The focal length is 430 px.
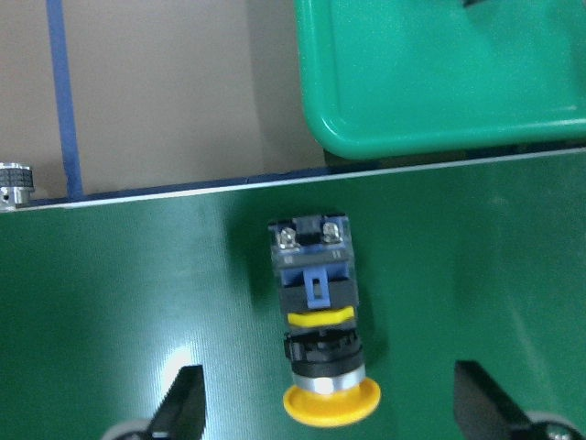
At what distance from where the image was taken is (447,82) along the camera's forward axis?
249mm

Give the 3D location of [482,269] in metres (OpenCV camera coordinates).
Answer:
(0.081, 0.021, 0.185)

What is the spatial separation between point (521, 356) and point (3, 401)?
23.2cm

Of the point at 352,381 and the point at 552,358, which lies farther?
the point at 552,358

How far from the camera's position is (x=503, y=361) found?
0.185m

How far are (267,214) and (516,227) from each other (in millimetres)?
108

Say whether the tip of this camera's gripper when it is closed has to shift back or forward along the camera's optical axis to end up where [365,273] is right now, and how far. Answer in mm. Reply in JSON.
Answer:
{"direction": "forward", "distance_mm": 27}

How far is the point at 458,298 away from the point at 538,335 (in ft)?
0.127

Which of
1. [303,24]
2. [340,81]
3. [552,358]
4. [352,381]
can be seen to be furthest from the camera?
[340,81]

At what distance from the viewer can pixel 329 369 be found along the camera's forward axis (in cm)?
16.3

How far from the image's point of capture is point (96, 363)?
0.189 metres

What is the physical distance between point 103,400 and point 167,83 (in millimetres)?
177

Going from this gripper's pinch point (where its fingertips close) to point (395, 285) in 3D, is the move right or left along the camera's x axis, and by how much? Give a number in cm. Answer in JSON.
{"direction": "right", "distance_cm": 3.2}

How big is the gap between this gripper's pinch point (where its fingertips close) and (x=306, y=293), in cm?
3.1

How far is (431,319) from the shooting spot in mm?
186

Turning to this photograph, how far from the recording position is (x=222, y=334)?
0.617 feet

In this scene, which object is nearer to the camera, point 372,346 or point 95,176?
point 372,346

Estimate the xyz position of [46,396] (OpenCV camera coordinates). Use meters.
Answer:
(-0.111, 0.079, 0.190)

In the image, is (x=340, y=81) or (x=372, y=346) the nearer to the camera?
(x=372, y=346)

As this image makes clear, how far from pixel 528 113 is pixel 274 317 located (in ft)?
0.620

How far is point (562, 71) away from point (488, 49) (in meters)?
0.045

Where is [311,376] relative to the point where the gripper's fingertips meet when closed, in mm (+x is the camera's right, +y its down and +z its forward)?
(-5, 3, 4)

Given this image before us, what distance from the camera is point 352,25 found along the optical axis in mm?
250

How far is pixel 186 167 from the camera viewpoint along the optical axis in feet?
0.849

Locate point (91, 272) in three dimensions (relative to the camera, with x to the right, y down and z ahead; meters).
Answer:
(-0.090, 0.023, 0.189)

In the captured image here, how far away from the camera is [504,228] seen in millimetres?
185

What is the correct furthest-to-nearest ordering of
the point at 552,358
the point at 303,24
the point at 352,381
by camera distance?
1. the point at 303,24
2. the point at 552,358
3. the point at 352,381
